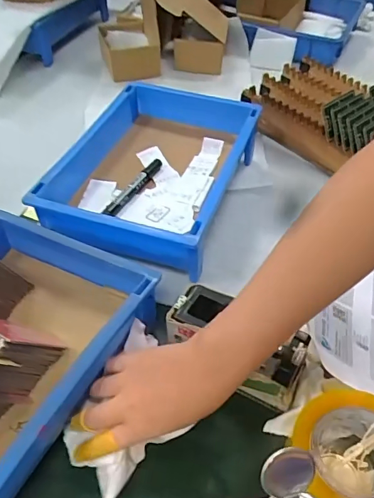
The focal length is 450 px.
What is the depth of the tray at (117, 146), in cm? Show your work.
Edge pixels: (22, 198), (202, 261)
Actual size ≈ 26.9 cm
Size in the image = sqrt((202 - 22)^2 + (261 - 198)^2) = 191 px
Distance = focal length * actual size / size in the image = 450 * 26.9 / 191 = 63.4 cm
